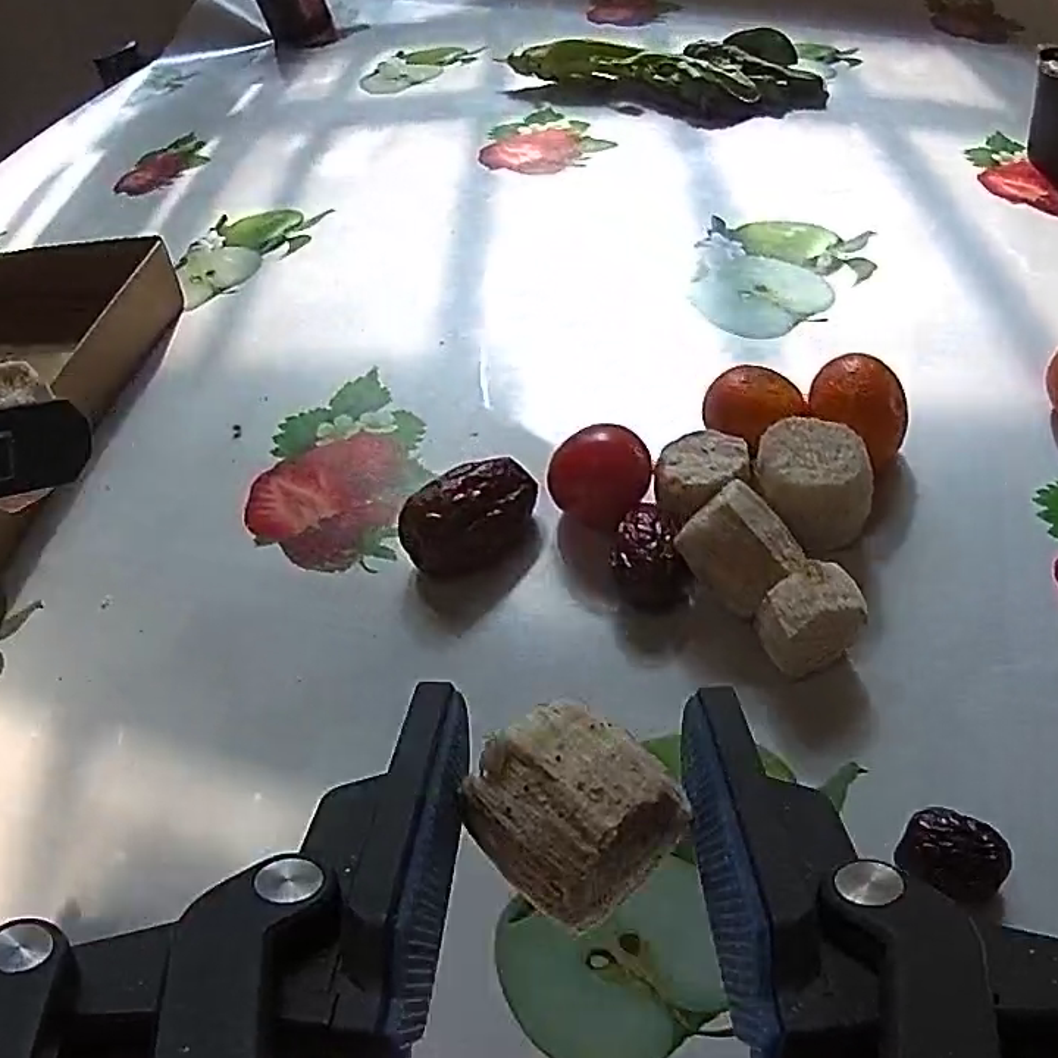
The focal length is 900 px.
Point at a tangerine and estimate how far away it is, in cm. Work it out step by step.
Position in the image: (745, 397)
Edge pixels: (710, 427), (787, 379)
Apparent size = √((787 − 710)² + (427 − 379)²) = 91 px
Physical size ≈ 2.9 cm
Depth = focal length × physical size ÷ apparent size = 900 × 2.9 ÷ 91 = 28.7 cm
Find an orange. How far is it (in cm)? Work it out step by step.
Position in the image: (853, 391)
Edge pixels: (823, 365), (903, 437)
Apparent size = √((903 − 823)² + (437 − 365)²) = 108 px
Physical size ≈ 3.3 cm
Depth = focal length × physical size ÷ apparent size = 900 × 3.3 ÷ 108 = 27.5 cm
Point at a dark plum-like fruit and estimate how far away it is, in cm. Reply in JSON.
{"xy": [958, 855], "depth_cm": 17.4}
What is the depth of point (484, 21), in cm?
66.1
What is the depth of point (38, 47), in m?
1.485
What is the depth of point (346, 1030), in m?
0.064
